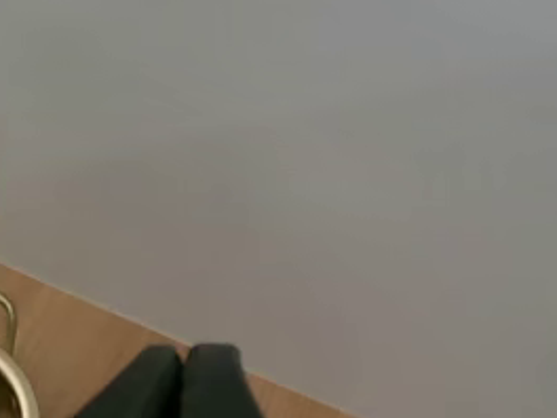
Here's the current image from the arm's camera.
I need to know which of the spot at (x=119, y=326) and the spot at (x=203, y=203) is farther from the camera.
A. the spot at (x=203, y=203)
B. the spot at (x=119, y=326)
B.

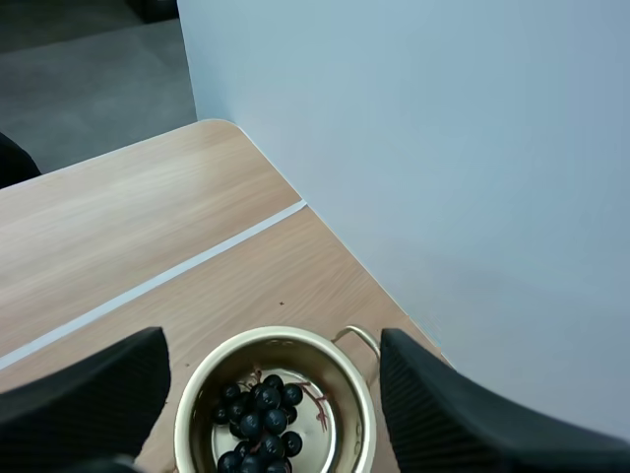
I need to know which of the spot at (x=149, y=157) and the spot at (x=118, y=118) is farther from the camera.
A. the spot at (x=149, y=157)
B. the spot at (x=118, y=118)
B.

